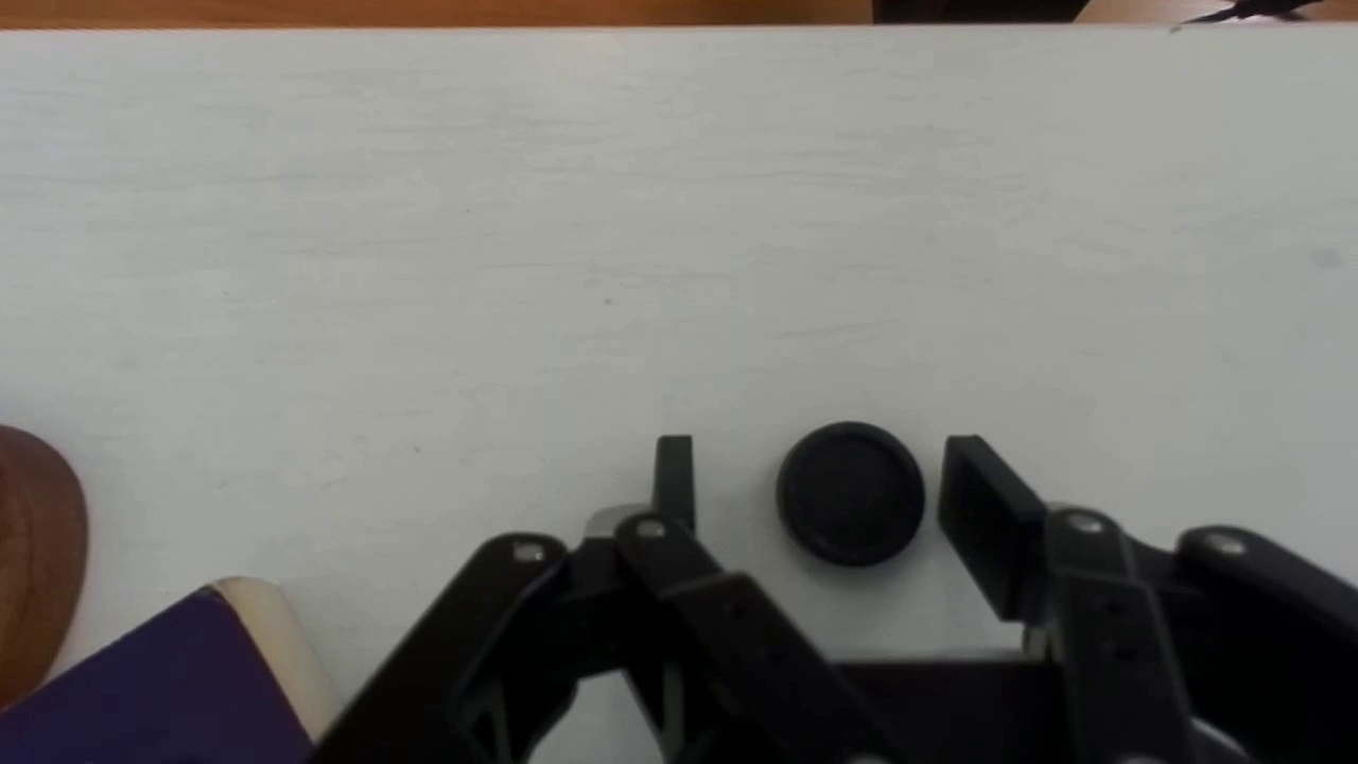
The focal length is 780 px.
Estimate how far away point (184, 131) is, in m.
0.182
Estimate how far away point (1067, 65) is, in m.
0.198
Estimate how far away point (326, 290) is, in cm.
17.7
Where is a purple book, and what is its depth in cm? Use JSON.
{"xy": [159, 690], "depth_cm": 13.2}
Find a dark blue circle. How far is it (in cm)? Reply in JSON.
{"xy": [851, 496], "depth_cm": 16.7}
